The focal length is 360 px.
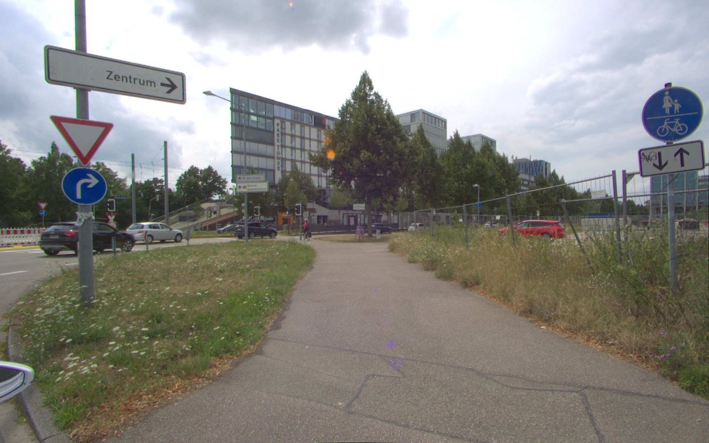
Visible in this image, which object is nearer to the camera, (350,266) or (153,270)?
(153,270)

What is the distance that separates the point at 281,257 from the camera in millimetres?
13869

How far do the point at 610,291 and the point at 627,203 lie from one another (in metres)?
1.17

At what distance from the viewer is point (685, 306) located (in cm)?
375

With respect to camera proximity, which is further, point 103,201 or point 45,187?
point 45,187

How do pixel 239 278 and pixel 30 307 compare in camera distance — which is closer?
pixel 30 307

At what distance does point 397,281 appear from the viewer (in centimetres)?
883

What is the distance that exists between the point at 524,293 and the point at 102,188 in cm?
711

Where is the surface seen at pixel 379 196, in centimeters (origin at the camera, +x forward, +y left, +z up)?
(3209, -213, 270)

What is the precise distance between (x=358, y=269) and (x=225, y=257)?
244 inches

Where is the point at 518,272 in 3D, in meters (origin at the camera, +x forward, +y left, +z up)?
(6.36, -2.88, -0.76)

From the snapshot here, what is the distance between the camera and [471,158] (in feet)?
157

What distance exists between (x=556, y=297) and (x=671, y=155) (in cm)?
231

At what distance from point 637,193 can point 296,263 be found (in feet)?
30.6

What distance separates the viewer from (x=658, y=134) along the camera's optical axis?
4251mm

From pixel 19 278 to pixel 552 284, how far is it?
1288 centimetres

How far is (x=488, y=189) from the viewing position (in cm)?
4585

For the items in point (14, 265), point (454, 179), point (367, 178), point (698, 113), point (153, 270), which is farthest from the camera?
point (454, 179)

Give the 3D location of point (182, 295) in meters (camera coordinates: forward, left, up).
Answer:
(6.85, 3.25, -1.22)

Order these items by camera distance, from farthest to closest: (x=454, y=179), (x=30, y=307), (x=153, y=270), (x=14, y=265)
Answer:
(x=454, y=179) > (x=14, y=265) > (x=153, y=270) > (x=30, y=307)

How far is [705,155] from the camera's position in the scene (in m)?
4.03

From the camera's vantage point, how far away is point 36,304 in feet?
18.2

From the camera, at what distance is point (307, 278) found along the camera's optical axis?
9872 mm
